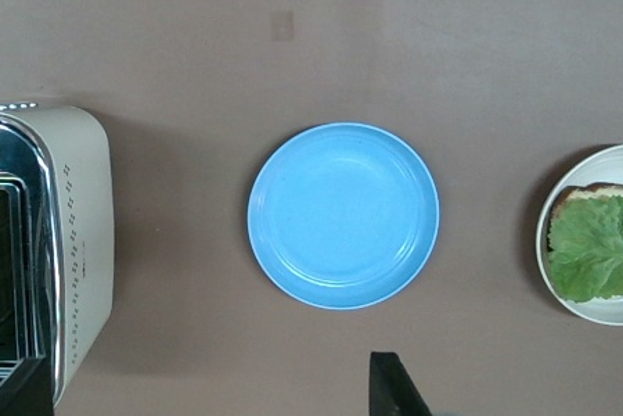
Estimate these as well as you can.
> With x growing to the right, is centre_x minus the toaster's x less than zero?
no
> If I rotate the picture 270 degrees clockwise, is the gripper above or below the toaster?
above
